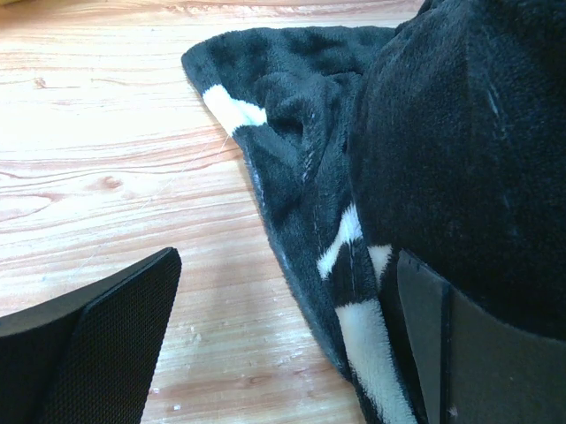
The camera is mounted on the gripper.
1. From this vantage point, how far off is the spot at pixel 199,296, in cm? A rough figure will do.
Approximately 19 cm.
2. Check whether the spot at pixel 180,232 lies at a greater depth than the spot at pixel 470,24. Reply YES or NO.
YES.
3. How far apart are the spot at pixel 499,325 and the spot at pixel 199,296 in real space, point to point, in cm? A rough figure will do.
Approximately 15 cm.
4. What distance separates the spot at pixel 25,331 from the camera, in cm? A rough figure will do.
Approximately 7 cm.
